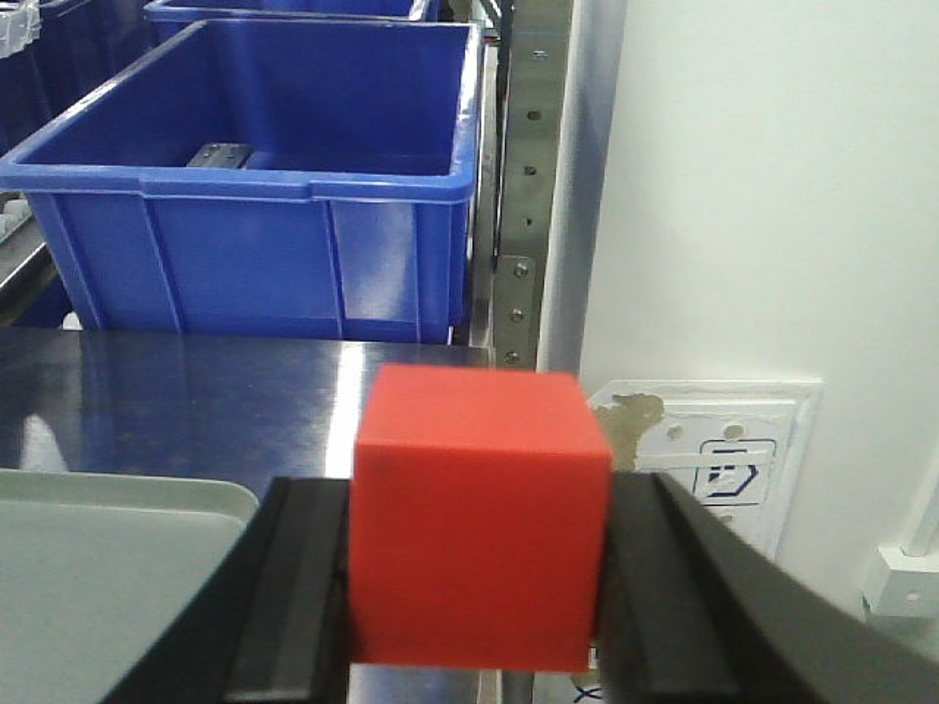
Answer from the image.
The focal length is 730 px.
Assuming grippers parked at each side edge of the image and the closer one picks things up, will the right gripper pick up the grey tray at (106, 553)?
a) yes
b) no
-> b)
If this photo were rotated 90 degrees clockwise, would the grey tray at (106, 553) end up nearer the bottom or top?
a) bottom
b) top
-> b)
